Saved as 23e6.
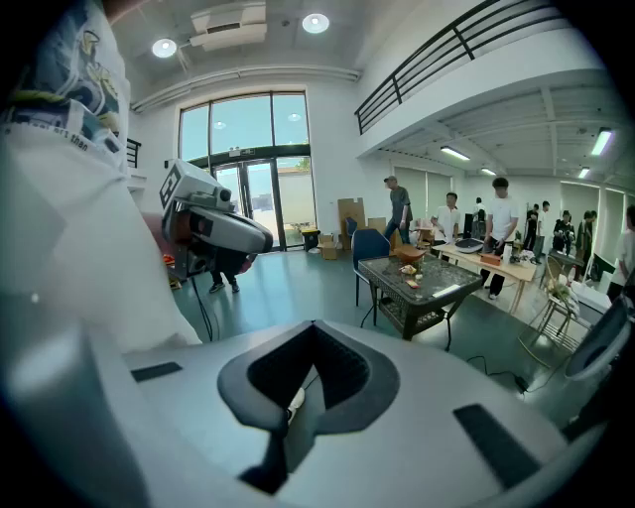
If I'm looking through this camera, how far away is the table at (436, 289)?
Approximately 0.66m.

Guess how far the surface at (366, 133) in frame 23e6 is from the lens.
Looks like 2.90m.

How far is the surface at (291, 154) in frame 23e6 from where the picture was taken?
About 3.48m.

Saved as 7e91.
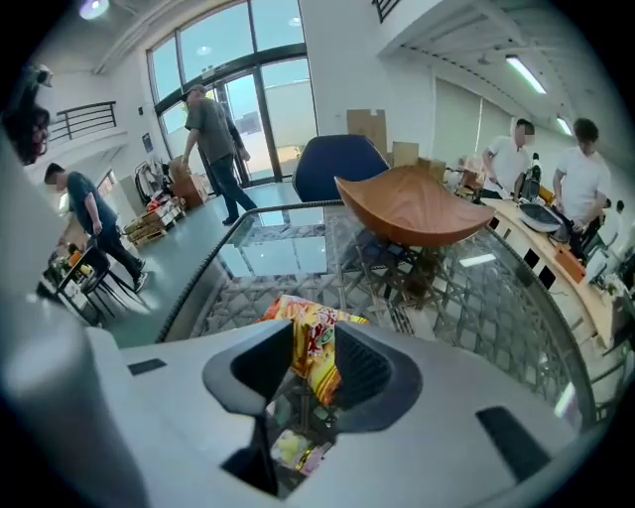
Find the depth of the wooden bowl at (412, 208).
About 0.29m from the camera.

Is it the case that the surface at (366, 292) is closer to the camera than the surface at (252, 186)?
yes

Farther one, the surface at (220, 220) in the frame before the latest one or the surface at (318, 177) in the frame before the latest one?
The surface at (318, 177) in the frame before the latest one is deeper.

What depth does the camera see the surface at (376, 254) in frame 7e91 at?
0.24m from the camera.

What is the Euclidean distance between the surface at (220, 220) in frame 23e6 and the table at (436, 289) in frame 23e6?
That's roughly 0.92m.

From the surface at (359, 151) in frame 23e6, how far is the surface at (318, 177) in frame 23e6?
That's roughly 1.28m.

